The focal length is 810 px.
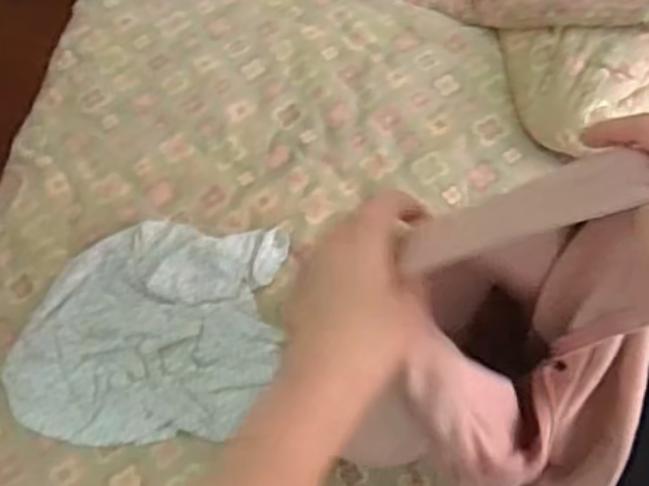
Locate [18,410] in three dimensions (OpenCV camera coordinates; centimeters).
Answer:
(-35.2, 19.3, 105.4)

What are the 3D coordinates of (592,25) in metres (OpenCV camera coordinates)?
(0.367, -0.298, 1.040)

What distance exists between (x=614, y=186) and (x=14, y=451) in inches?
33.81

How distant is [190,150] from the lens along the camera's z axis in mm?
1177

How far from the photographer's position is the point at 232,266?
1051 mm

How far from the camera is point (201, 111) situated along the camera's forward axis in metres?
1.198

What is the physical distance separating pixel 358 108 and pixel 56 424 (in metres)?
0.554

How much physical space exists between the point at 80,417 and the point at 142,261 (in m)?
0.199

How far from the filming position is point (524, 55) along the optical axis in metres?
1.109

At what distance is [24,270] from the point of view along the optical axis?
1132 millimetres

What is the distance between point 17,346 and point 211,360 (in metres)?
0.237

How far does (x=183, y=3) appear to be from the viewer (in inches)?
49.50

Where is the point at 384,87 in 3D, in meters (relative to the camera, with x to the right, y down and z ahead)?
(0.090, -0.228, 1.159)

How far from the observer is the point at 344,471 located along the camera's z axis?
3.214 ft

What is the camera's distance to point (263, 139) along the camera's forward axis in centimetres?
116.8

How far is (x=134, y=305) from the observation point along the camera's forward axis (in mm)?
1075
